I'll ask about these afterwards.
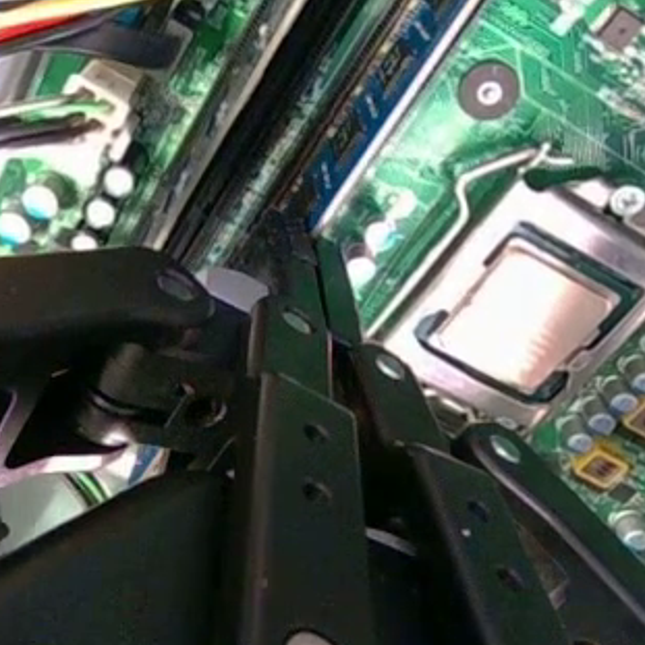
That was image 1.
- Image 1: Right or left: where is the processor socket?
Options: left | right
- right
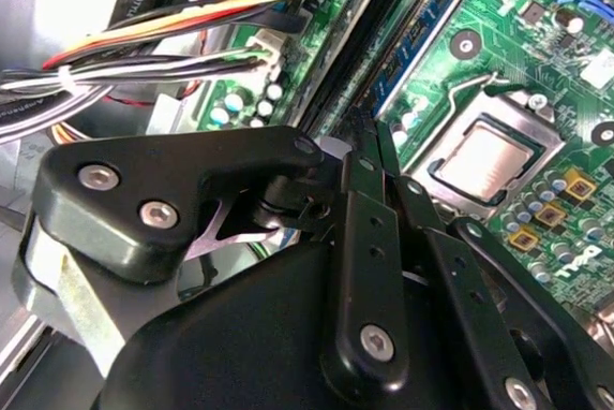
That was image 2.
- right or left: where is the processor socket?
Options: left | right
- right
